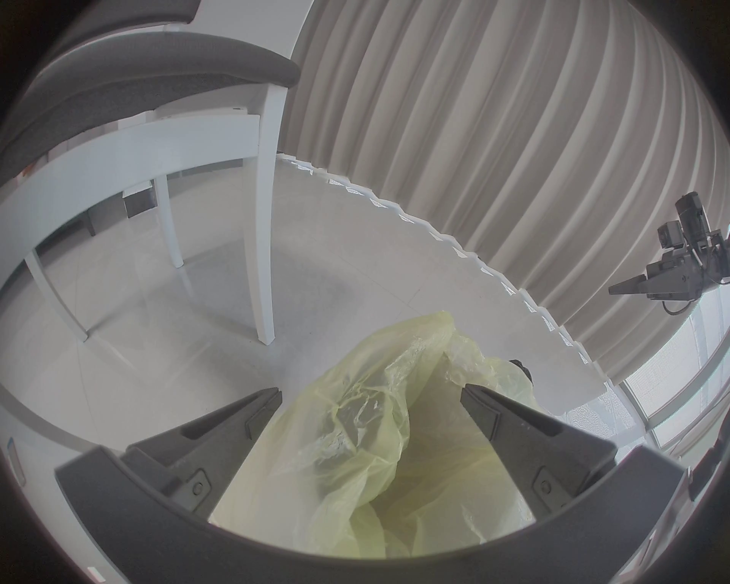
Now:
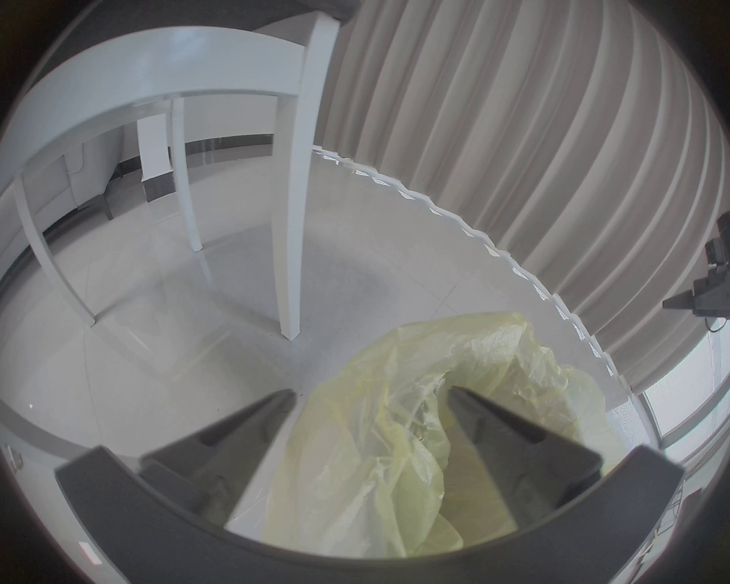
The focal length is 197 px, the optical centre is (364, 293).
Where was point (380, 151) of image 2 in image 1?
[352, 162]
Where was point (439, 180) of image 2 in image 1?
[407, 189]
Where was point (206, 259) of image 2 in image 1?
[187, 274]
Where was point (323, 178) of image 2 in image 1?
[297, 189]
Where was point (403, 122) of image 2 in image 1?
[373, 133]
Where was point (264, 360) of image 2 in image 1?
[244, 364]
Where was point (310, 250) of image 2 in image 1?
[283, 262]
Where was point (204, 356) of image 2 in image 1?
[191, 363]
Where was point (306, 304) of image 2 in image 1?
[280, 313]
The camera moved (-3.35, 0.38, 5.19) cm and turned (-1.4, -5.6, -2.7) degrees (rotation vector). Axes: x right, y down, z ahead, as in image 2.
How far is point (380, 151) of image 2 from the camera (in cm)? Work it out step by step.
Match in image 1: (352, 162)
Lens distortion: too large to triangulate
Depth by eye ≈ 114.9 cm
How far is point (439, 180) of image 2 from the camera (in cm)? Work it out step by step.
Match in image 1: (407, 189)
Lens distortion: too large to triangulate
Depth by eye ≈ 102.5 cm
